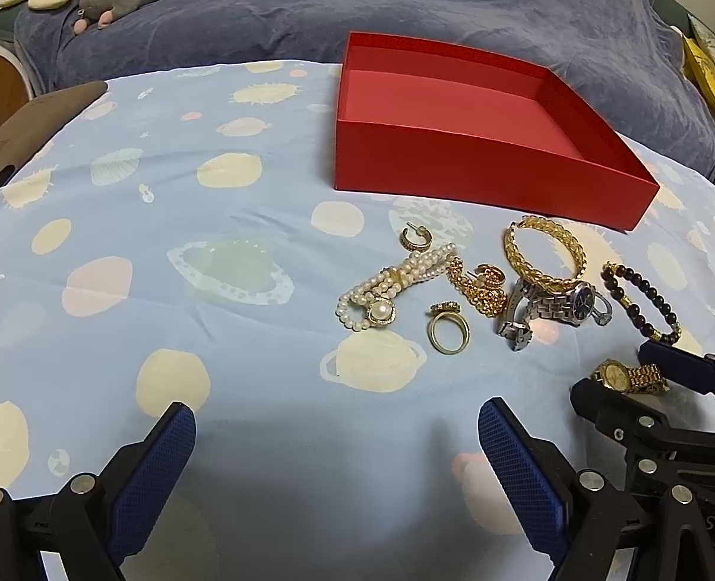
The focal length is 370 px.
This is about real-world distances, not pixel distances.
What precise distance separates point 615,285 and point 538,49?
796 millimetres

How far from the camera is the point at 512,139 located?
0.299 metres

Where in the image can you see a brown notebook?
(28,138)

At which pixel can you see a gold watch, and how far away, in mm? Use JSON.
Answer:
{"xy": [628, 376], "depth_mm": 156}

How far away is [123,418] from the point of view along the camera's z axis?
0.413 ft

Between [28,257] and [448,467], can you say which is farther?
[28,257]

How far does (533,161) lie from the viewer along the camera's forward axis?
7.85 inches

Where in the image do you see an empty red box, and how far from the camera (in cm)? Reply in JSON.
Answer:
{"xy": [461, 168], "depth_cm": 20.9}

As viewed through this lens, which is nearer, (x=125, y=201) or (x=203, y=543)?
(x=203, y=543)

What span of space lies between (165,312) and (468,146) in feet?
0.610

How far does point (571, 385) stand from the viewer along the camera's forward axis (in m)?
0.156

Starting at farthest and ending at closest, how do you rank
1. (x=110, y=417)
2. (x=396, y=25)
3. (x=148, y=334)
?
(x=396, y=25) > (x=148, y=334) > (x=110, y=417)

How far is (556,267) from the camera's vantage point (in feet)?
0.674

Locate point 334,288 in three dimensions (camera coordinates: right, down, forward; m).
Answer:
(-0.011, -0.001, 0.178)

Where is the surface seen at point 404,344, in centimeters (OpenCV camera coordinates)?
(2.1, 2.4, 16.3)

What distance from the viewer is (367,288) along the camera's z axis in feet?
0.564

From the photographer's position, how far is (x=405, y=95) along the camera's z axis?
330mm

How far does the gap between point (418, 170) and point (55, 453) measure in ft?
0.800

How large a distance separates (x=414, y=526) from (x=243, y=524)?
63 mm

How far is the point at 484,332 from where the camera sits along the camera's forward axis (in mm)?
171
